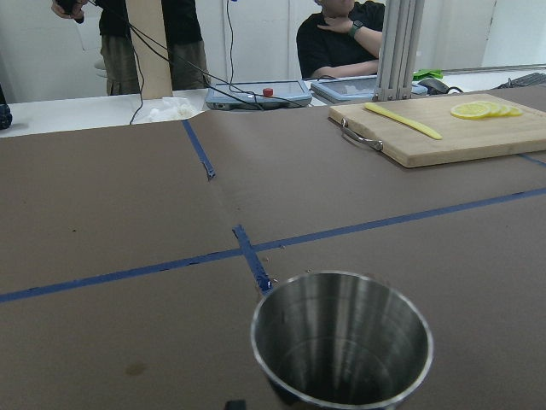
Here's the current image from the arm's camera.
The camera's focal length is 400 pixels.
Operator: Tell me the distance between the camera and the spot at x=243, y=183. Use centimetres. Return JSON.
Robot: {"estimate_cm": 45.9}
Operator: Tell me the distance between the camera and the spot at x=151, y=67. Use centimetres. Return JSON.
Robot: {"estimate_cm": 116.0}
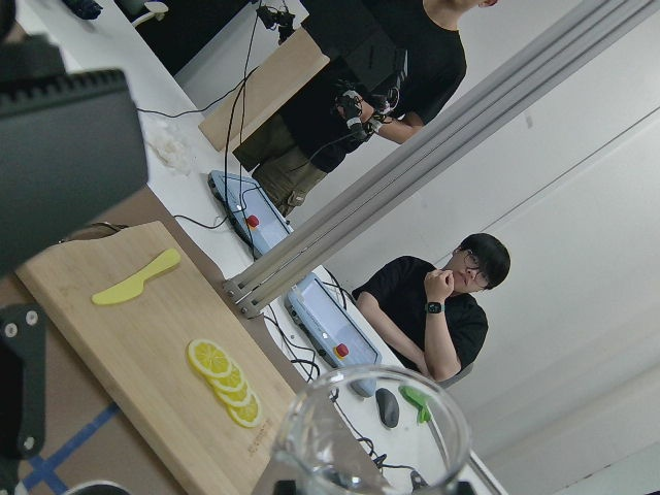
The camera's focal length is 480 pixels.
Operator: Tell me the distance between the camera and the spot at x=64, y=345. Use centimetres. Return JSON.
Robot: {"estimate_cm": 45.1}
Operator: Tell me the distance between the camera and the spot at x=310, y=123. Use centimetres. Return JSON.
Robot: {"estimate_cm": 158.9}
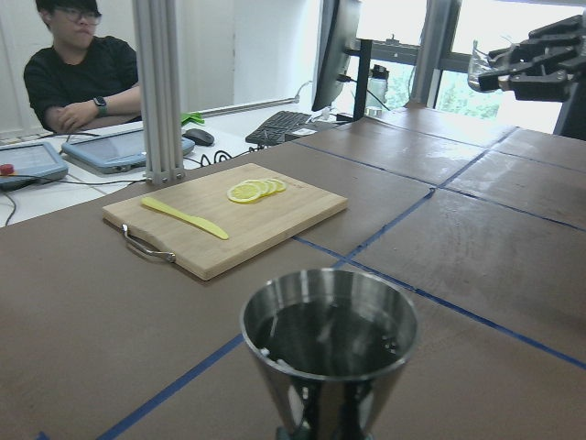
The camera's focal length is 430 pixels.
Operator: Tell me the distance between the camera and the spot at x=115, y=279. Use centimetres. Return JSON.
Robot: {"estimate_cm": 52.1}
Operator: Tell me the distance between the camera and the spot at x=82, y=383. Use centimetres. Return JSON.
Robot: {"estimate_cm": 38.0}
